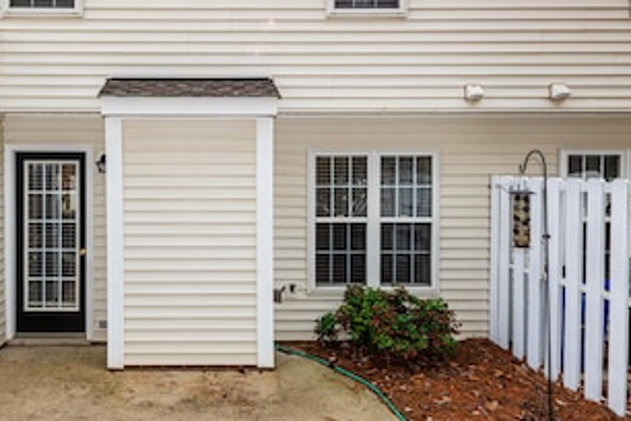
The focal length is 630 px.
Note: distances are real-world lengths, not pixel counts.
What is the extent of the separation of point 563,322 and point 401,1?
146 inches

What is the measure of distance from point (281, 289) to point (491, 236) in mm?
2550

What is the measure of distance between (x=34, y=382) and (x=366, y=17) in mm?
5215

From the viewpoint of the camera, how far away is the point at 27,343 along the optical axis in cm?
697

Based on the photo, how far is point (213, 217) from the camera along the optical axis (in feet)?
21.0

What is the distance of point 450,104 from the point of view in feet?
24.5

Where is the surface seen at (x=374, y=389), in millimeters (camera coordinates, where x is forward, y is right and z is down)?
(6239, 493, 1655)

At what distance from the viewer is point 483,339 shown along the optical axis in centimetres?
822

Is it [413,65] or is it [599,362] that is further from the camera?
[413,65]

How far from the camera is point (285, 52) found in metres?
7.06

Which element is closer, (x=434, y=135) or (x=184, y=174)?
(x=184, y=174)

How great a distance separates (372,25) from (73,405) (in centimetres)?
504

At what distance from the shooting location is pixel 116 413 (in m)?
5.17

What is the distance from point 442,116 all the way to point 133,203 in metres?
3.84

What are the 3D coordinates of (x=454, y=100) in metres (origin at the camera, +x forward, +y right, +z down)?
(7.47, 1.49, -1.25)

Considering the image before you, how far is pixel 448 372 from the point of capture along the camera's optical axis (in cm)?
691

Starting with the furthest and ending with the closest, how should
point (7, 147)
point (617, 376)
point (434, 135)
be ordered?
point (434, 135) → point (7, 147) → point (617, 376)

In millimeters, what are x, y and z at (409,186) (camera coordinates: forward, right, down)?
(8030, 1068, -304)

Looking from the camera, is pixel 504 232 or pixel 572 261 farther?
pixel 504 232

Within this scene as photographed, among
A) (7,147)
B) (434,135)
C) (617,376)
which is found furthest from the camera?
(434,135)

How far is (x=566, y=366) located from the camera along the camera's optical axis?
6.47 meters

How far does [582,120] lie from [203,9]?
4.74 metres

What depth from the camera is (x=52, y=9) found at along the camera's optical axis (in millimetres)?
6528
